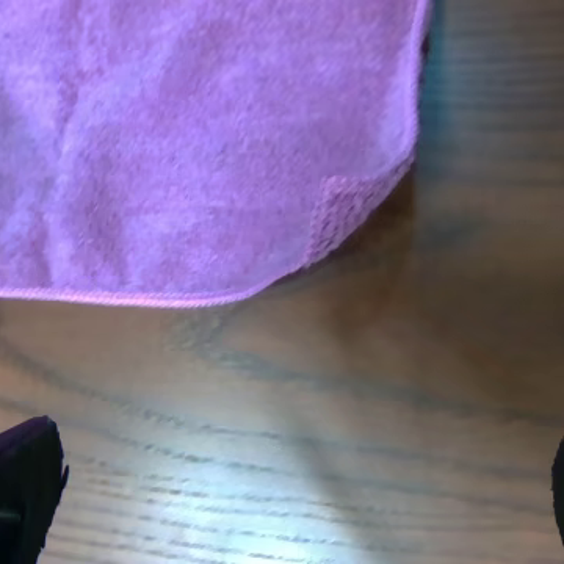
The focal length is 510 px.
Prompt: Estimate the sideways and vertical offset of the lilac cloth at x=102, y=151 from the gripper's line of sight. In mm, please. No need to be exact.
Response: 83 left, 33 up

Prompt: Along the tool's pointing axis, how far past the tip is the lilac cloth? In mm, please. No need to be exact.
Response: 135

